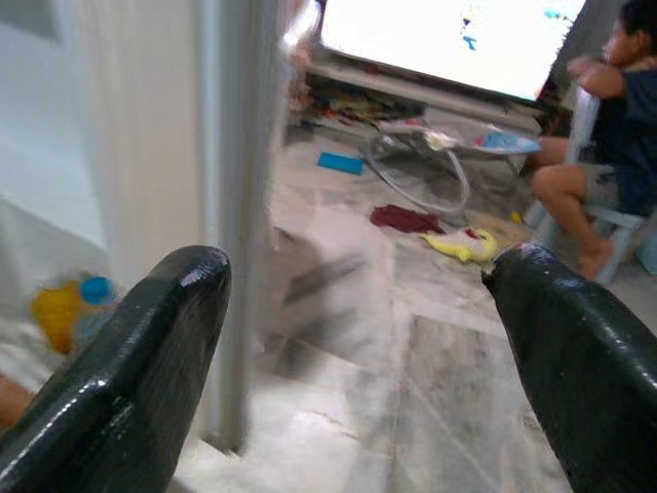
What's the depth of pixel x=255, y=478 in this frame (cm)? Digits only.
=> 82.2
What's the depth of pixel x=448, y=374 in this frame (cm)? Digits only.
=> 109.1
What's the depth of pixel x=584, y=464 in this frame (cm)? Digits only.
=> 7.0
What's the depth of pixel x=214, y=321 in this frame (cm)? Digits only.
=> 9.0
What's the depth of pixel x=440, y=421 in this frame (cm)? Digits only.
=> 98.3
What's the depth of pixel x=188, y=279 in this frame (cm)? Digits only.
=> 7.8
